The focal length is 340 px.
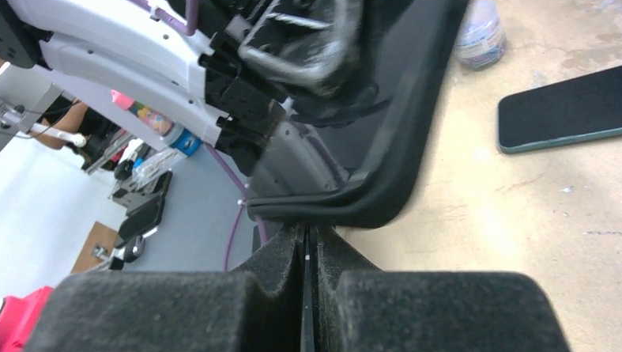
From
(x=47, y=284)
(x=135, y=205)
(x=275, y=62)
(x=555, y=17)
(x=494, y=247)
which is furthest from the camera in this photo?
(x=47, y=284)

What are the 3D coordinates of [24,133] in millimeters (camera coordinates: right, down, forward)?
(-872, -130, 1031)

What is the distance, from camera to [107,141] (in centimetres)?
154.9

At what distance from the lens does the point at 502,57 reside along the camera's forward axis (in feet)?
1.298

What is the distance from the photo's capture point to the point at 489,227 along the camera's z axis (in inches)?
11.92

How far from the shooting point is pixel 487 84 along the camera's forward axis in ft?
1.274

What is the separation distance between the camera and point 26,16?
301mm

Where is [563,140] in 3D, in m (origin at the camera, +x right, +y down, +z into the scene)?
(0.219, -0.031, 0.296)

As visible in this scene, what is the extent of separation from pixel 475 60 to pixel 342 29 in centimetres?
33.4

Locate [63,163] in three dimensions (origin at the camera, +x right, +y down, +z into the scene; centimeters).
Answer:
(-197.5, -10.1, 271.0)

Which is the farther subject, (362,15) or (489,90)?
(489,90)

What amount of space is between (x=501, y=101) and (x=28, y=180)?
3098 mm

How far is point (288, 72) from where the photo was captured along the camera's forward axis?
0.460 ft

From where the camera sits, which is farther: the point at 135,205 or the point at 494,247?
the point at 135,205

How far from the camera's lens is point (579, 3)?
14.53 inches

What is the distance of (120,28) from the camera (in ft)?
0.960

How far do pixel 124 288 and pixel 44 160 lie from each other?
3.279 metres

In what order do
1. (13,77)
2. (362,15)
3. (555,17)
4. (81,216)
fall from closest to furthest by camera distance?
(362,15)
(555,17)
(13,77)
(81,216)

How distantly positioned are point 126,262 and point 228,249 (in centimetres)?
32.2

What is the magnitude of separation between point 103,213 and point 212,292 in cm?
328.3

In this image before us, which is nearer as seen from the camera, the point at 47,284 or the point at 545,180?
the point at 545,180

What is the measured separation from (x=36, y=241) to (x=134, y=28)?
280.0 cm

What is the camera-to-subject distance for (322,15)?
0.500 feet
